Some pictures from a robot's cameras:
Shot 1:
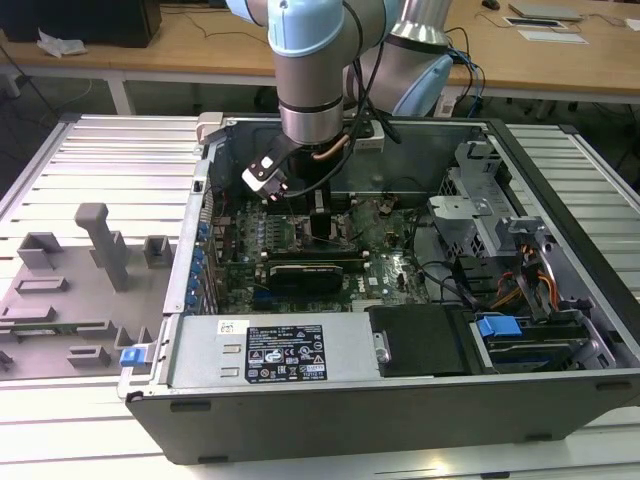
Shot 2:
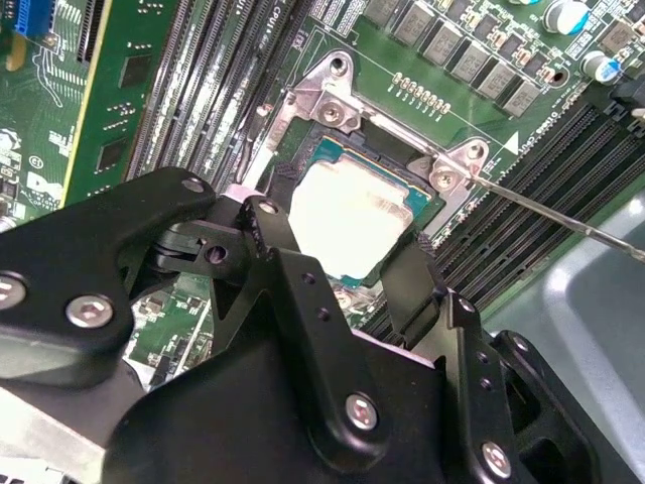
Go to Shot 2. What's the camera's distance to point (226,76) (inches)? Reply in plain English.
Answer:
Relative to the camera, point (226,76) sits at a depth of 5.0 inches.
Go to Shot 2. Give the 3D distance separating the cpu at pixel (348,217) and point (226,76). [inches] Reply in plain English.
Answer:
From the cpu at pixel (348,217) to point (226,76) it is 2.4 inches.
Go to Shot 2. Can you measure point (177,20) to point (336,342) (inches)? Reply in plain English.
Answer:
Straight-line distance, point (177,20) to point (336,342): 4.1 inches.
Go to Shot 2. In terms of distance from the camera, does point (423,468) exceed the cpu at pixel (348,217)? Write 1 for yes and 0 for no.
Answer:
0
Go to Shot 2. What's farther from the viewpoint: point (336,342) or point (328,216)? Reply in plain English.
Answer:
For point (336,342) versus point (328,216), the deeper object is point (328,216).
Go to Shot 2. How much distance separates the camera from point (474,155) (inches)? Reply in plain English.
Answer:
The distance between the lens and point (474,155) is 5.5 inches.
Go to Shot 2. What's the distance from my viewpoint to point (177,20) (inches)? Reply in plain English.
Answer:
Along the camera's viewing axis, point (177,20) is 4.6 inches out.
